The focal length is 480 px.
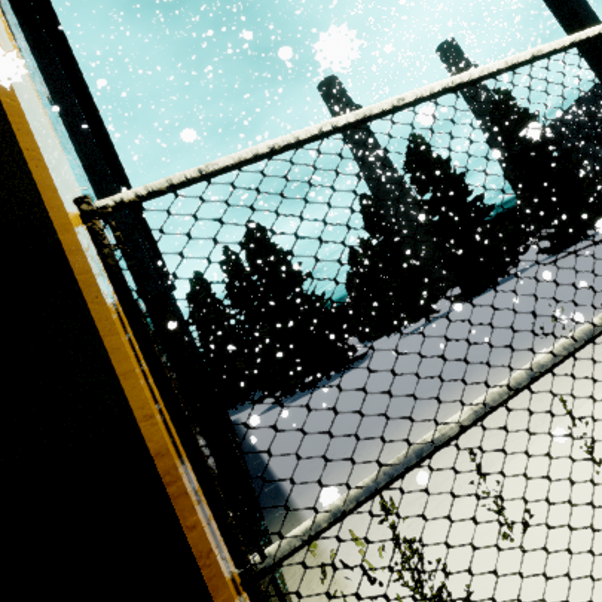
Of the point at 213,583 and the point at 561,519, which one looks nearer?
the point at 213,583

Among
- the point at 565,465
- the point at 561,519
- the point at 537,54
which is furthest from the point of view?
the point at 565,465

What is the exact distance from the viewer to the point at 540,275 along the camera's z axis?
79.1ft

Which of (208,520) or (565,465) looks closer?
(208,520)

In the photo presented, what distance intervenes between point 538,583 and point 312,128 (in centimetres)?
318

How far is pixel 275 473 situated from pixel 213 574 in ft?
38.0

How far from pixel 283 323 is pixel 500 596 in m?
37.6

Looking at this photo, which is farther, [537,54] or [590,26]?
[590,26]

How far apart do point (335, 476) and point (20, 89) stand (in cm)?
844

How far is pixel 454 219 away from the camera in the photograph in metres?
36.0

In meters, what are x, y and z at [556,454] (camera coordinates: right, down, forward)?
(2.49, 1.46, 4.60)

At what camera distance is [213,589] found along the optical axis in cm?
171

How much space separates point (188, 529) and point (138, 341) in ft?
2.40

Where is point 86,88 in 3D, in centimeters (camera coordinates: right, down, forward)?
(-817, -829, 1841)

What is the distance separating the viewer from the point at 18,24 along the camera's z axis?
12.6 m

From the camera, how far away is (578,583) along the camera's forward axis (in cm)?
297

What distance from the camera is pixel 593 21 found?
3.19m

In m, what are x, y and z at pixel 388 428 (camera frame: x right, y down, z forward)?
(1.93, 2.64, 10.43)

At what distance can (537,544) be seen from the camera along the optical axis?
11.6 ft

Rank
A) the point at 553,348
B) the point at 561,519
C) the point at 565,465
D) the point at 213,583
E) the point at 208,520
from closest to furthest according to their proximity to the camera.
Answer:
the point at 213,583
the point at 208,520
the point at 553,348
the point at 561,519
the point at 565,465

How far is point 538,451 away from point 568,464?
2.01 ft

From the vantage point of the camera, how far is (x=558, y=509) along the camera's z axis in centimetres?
378

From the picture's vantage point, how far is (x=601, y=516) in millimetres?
3387
